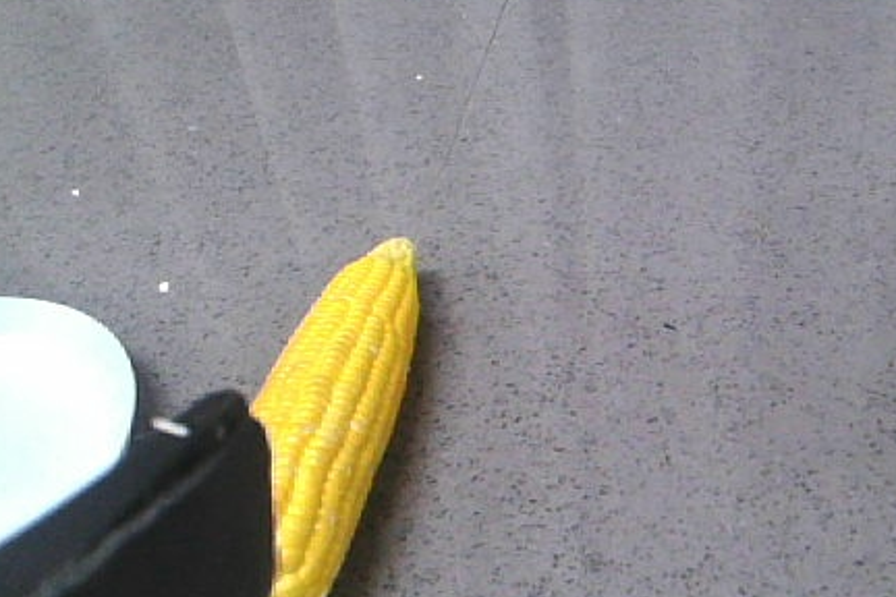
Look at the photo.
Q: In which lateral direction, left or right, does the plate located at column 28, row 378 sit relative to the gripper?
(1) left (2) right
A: (1) left
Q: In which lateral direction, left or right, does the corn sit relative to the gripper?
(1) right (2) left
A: (2) left
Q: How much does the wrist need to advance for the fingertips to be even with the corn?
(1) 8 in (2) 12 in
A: (1) 8 in
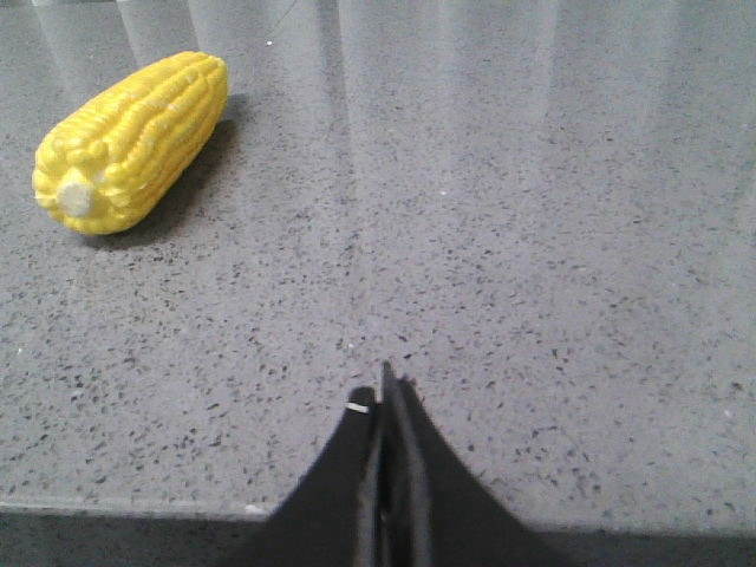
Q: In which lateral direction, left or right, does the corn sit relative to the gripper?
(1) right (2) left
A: (2) left
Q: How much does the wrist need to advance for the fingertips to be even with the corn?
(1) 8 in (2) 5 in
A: (2) 5 in
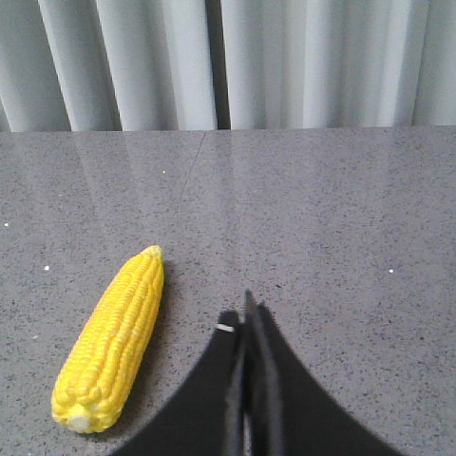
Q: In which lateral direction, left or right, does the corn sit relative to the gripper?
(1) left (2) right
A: (1) left
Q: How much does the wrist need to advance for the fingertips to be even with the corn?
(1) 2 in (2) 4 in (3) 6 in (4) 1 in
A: (3) 6 in
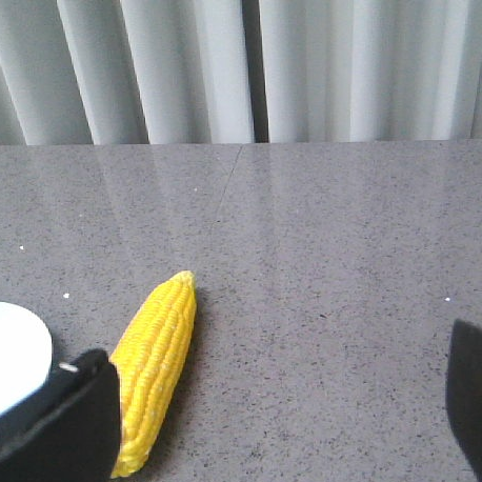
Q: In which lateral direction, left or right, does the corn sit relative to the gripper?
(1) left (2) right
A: (1) left
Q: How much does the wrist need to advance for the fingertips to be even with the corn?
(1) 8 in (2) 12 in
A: (1) 8 in
